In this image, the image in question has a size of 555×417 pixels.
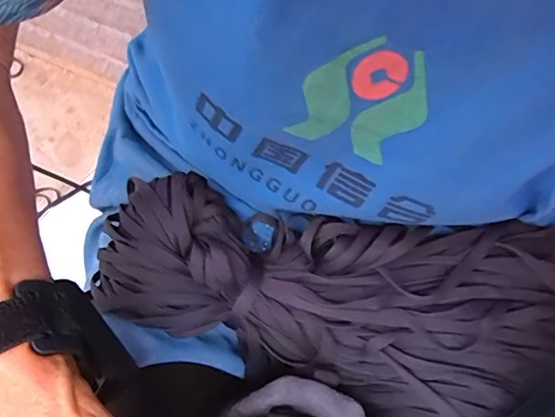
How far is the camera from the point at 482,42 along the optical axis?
0.23 m

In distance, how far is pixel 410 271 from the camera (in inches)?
12.47

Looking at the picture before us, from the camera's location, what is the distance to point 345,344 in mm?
309

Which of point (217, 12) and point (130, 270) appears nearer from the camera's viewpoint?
point (217, 12)

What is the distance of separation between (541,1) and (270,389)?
0.24 m

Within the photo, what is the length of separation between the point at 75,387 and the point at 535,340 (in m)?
0.26

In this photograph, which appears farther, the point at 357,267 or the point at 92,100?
the point at 92,100

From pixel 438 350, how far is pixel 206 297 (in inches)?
5.61

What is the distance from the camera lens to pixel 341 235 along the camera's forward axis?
0.991 feet

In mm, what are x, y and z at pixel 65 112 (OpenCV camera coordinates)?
(-395, -178, 894)

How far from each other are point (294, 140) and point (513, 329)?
173mm

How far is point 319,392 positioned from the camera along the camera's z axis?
0.30 metres

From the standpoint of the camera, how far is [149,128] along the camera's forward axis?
0.38 meters

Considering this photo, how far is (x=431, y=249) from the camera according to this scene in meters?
0.33

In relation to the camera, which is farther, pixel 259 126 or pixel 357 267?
pixel 357 267

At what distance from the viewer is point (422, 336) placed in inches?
11.82

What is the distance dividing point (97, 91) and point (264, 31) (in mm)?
811

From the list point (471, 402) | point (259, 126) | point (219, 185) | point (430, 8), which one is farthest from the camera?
point (219, 185)

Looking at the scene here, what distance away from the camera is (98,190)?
0.38 meters

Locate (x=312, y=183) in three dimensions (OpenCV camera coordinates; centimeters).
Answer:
(1.9, -1.4, 29.2)

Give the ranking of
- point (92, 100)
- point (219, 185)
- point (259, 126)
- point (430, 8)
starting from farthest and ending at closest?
point (92, 100) → point (219, 185) → point (259, 126) → point (430, 8)

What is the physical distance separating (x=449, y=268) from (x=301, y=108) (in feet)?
0.48

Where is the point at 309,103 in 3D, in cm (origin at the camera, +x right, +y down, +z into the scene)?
(1.5, -5.0, 25.0)
